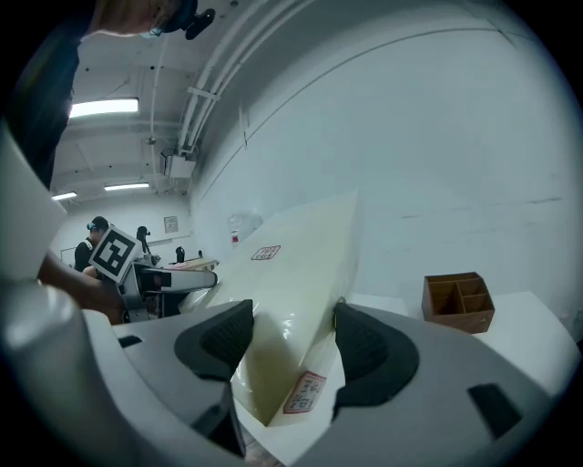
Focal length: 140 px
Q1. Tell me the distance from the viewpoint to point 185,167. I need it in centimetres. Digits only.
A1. 251

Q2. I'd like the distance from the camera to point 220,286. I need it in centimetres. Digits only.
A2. 16

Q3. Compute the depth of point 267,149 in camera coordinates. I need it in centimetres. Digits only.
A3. 114

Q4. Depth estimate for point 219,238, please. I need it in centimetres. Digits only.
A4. 231

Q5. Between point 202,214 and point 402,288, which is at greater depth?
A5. point 202,214

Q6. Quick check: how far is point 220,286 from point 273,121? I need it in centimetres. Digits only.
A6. 138

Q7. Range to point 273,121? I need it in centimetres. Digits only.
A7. 104

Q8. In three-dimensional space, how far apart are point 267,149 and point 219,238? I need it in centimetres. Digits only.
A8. 181

